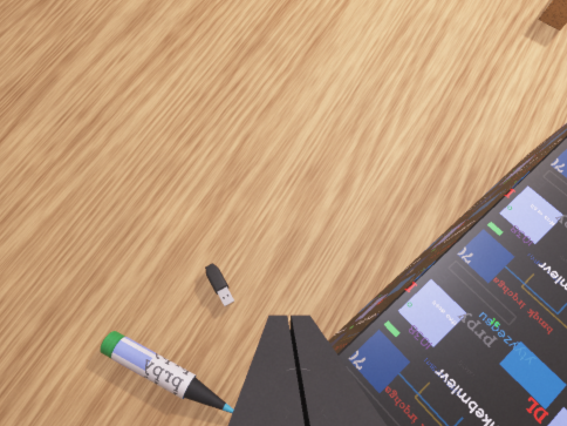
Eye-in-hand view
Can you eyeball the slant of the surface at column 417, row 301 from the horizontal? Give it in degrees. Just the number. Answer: 0
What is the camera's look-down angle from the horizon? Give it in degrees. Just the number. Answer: 67
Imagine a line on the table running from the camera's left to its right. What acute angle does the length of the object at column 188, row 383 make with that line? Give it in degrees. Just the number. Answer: 26
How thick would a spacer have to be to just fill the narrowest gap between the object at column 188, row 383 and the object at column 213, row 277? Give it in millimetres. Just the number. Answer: 50
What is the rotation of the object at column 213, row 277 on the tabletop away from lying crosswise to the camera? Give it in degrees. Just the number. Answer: 60
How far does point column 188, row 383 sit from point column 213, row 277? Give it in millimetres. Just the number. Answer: 73
